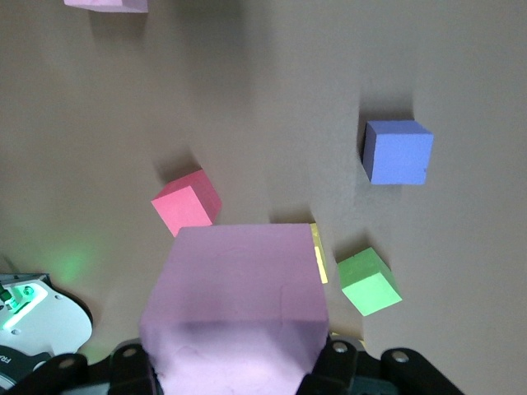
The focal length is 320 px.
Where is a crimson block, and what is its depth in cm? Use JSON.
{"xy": [187, 203], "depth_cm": 39.7}
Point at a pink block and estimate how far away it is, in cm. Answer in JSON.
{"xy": [235, 297], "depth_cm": 11.9}
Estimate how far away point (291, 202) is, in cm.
44.7
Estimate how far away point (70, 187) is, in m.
0.471
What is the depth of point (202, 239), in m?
0.153
